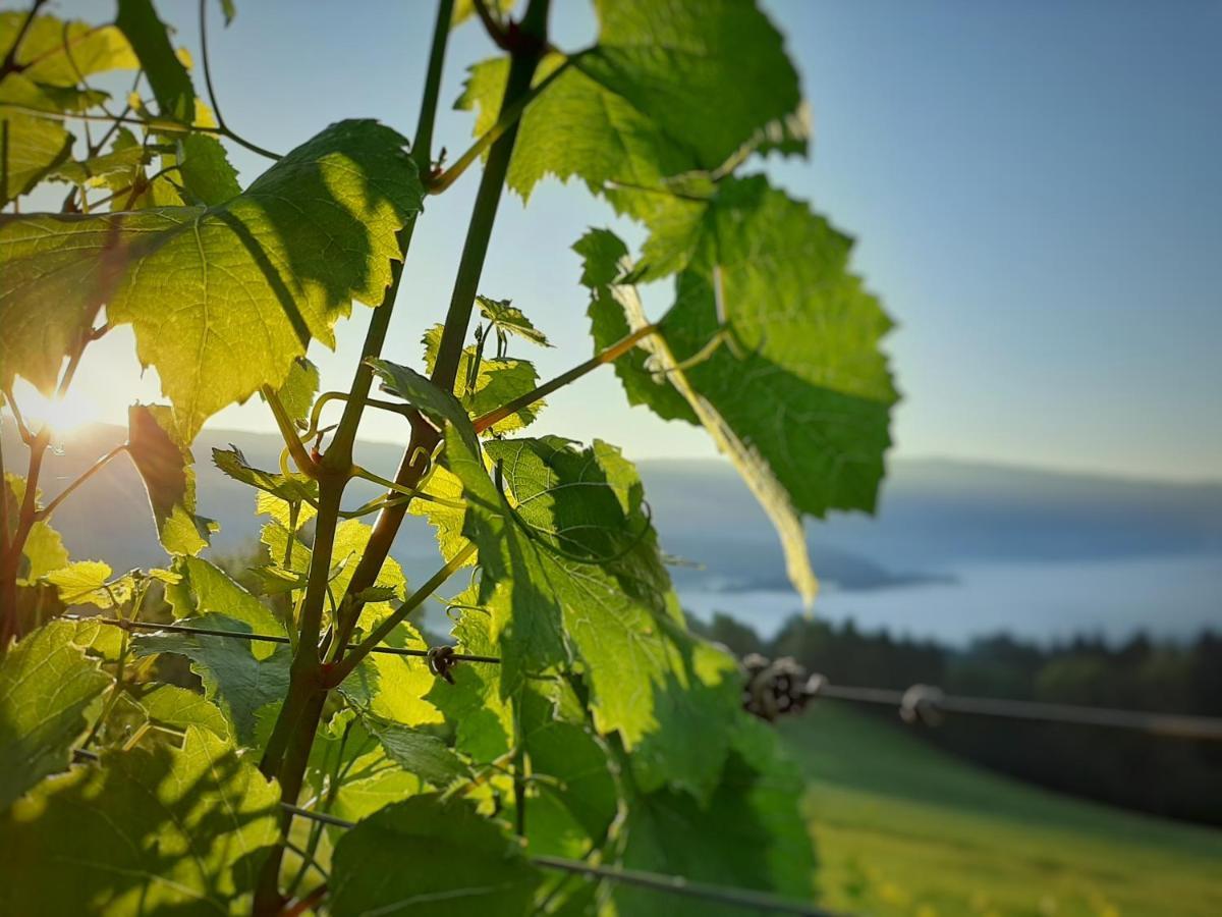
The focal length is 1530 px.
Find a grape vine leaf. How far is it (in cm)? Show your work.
Pixel: (769, 353)
Edges: (699, 206), (817, 587)
Span in pixels = sqrt((817 - 699)**2 + (587 - 206)**2) = 399 px
Actual span ~ 15.0 cm
Depth = focal length * actual span / span in pixels = 1530 * 15.0 / 399 = 57.5 cm
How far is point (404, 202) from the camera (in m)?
0.606
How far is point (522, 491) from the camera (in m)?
0.672
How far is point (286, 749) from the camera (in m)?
0.635
